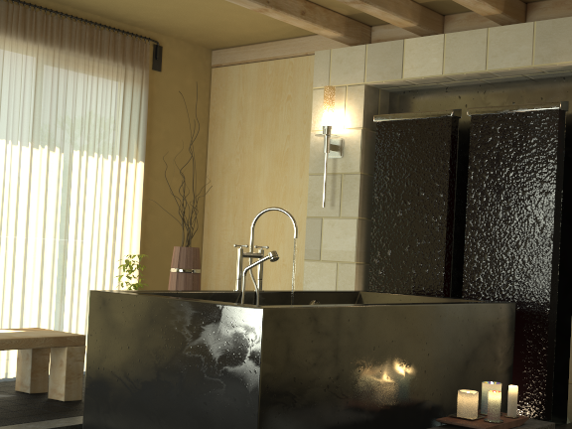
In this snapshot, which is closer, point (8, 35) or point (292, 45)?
point (8, 35)

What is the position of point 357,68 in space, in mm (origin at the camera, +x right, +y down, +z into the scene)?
(494, -1013, 6124)

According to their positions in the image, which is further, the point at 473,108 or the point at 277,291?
the point at 473,108

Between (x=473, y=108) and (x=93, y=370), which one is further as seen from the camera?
(x=473, y=108)

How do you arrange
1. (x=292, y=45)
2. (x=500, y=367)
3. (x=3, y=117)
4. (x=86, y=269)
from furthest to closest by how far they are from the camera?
(x=292, y=45) > (x=86, y=269) > (x=3, y=117) > (x=500, y=367)

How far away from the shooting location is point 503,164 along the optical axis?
5354 mm

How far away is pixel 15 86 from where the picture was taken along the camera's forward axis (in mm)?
6106

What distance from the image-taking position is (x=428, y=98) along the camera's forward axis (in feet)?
20.0

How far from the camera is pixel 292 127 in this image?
6908 millimetres

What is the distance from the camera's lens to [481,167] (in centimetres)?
546

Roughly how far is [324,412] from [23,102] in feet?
11.7

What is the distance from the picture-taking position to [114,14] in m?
6.61

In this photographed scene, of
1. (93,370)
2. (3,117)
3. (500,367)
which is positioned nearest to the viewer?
(93,370)

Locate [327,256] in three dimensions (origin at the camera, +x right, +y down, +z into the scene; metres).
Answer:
(0.29, 0.30, 6.18)

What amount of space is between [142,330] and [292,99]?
3.51 meters

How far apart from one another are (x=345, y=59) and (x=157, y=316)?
306 cm

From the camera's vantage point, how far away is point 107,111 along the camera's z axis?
668 centimetres

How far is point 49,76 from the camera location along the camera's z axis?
249 inches

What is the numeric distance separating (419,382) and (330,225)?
7.10 ft

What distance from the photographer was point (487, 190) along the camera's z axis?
542 cm

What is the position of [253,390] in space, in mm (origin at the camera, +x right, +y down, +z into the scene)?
(-122, 671, 3337)

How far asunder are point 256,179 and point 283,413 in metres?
3.86

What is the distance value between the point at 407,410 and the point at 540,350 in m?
1.38
